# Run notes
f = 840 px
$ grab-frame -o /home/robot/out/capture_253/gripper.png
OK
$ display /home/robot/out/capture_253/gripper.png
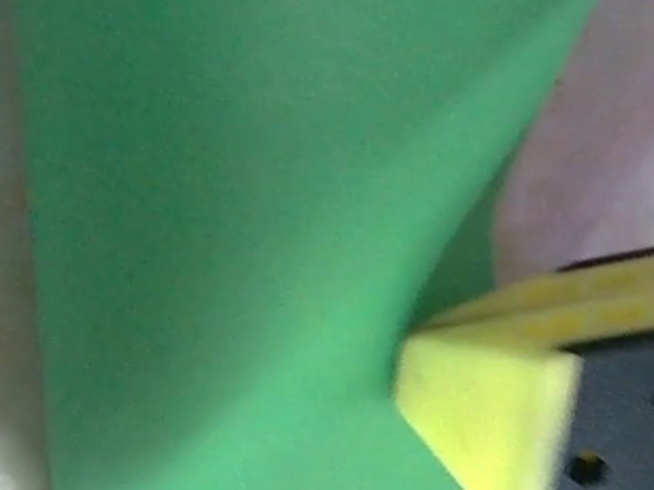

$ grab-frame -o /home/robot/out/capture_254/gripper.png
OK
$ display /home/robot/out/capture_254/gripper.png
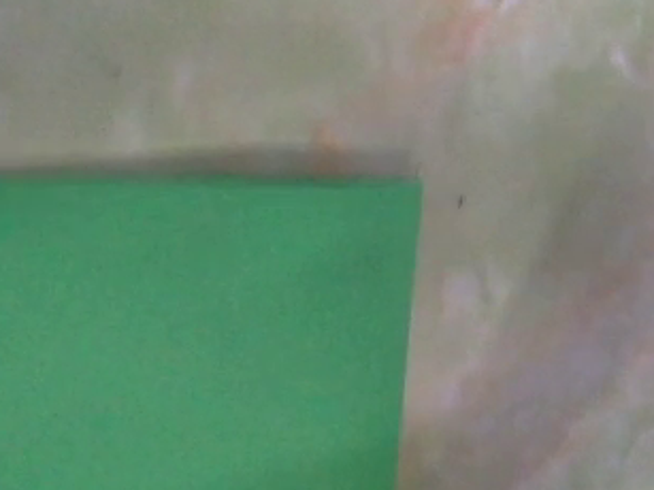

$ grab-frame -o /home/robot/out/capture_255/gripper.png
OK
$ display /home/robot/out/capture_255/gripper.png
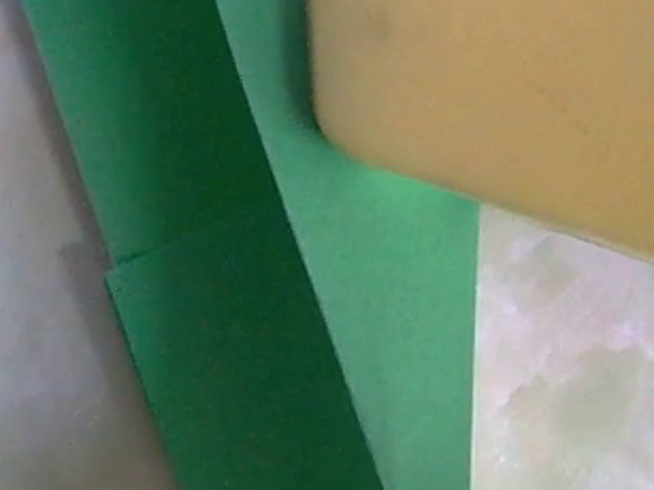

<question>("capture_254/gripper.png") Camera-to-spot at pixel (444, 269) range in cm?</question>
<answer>21.0 centimeters</answer>
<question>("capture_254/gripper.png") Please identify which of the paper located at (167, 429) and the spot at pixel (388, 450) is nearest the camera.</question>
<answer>the paper located at (167, 429)</answer>
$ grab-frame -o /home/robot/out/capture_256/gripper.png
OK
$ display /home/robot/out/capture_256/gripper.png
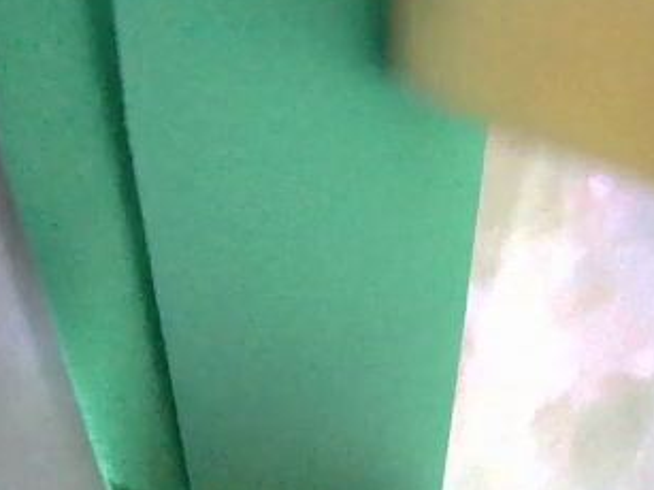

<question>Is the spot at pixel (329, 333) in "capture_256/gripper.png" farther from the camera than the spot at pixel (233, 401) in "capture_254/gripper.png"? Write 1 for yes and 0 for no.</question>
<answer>0</answer>
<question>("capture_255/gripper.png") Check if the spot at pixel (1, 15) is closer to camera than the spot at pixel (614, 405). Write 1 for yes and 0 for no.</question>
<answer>1</answer>
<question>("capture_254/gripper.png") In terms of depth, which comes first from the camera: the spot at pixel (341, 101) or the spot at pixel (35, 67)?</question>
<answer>the spot at pixel (35, 67)</answer>
